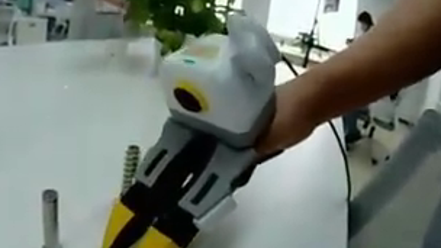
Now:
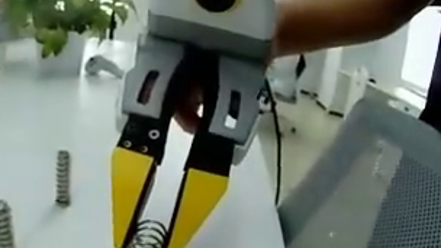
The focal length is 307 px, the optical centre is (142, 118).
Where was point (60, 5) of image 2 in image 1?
[179, 9]
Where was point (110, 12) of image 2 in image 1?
[224, 20]
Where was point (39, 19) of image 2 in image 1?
[160, 21]
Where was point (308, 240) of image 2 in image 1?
[369, 234]
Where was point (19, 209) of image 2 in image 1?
hidden
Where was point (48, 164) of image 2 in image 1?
hidden
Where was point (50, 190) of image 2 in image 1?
hidden
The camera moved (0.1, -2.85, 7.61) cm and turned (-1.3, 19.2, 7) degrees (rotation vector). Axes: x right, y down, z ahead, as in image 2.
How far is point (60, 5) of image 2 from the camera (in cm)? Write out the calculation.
Same point in image 1: (179, 9)
Lens distortion: too large to triangulate
Depth by eye ≈ 74.4 cm
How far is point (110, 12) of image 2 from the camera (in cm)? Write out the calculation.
Same point in image 1: (224, 20)
Lens distortion: too large to triangulate
Depth by eye ≈ 85.7 cm
